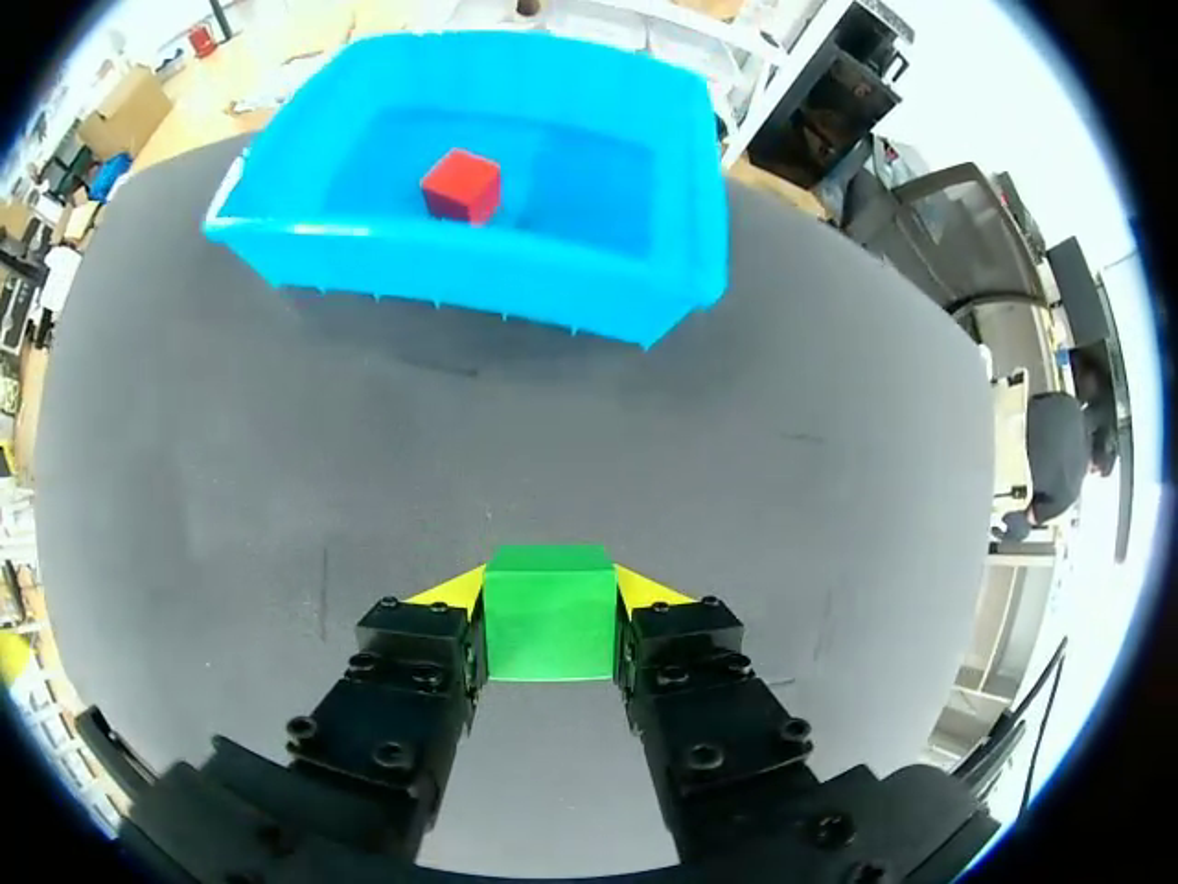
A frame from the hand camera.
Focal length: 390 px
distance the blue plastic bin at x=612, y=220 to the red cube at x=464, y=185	83 millimeters
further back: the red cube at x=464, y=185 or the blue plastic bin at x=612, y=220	the blue plastic bin
